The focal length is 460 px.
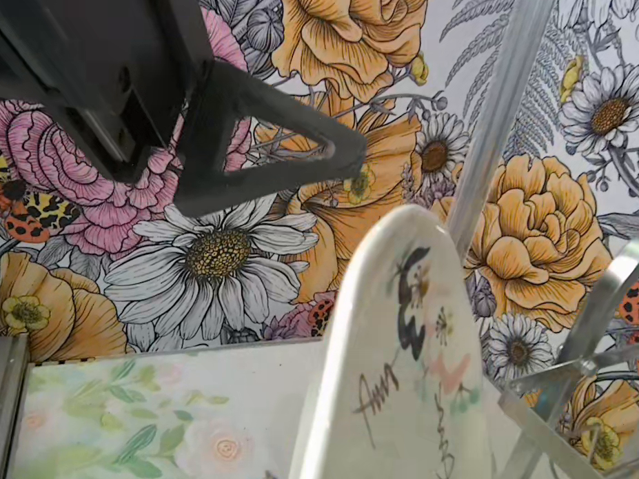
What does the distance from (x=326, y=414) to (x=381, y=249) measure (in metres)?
0.052

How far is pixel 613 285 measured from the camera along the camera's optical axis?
0.866 ft

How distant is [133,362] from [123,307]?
3.54 inches

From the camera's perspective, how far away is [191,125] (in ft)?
0.656

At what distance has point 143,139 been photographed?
7.23 inches

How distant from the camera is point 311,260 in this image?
31.77 inches

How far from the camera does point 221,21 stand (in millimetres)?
596

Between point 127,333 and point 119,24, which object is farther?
point 127,333

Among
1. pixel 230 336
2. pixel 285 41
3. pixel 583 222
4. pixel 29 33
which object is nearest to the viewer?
pixel 29 33

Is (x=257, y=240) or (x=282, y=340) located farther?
(x=282, y=340)

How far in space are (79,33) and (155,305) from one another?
0.656m

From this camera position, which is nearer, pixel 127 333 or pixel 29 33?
pixel 29 33

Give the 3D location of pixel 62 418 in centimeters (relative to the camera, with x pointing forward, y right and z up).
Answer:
(55.0, -32.0, -20.8)

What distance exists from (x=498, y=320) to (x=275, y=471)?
47.8 centimetres

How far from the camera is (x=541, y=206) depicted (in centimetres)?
75.5

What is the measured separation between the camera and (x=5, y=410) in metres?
0.543

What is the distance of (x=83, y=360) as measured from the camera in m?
0.710

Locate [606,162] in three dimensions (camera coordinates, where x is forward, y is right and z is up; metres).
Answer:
(0.665, 0.391, 0.097)

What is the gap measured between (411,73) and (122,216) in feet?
1.572

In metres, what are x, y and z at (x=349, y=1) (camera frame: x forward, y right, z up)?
(0.649, 0.038, 0.303)

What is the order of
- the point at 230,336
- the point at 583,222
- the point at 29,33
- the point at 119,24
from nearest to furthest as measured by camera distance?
1. the point at 29,33
2. the point at 119,24
3. the point at 583,222
4. the point at 230,336

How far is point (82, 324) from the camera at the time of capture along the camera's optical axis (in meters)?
0.688
